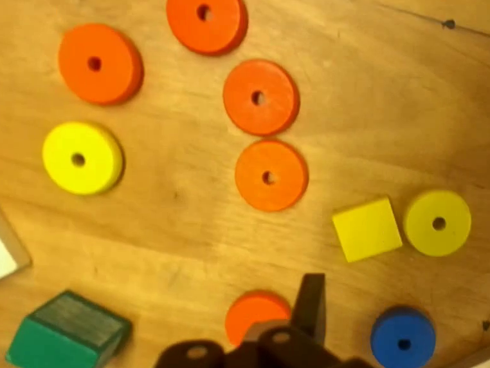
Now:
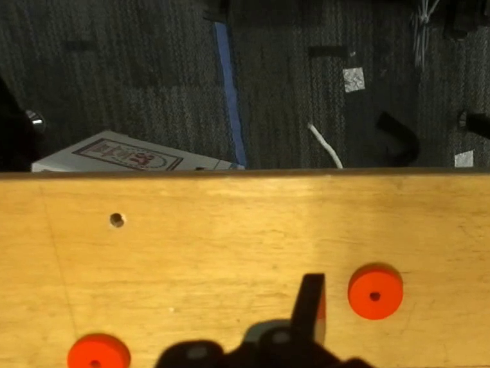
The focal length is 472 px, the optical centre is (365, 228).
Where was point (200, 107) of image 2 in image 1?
out of view
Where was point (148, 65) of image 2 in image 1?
out of view
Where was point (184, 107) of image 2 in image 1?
out of view
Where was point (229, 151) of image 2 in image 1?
hidden
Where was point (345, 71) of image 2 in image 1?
out of view
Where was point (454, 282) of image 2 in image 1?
out of view
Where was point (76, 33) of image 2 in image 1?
out of view
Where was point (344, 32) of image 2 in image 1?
out of view
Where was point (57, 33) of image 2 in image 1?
out of view
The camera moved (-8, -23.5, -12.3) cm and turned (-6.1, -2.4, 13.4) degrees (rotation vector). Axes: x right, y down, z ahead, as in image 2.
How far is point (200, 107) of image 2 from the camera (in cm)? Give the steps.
Same point in image 1: out of view, so can't triangulate
Estimated depth ≈ 110.2 cm
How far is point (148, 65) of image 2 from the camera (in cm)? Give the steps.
Same point in image 1: out of view, so can't triangulate
Estimated depth ≈ 106.4 cm
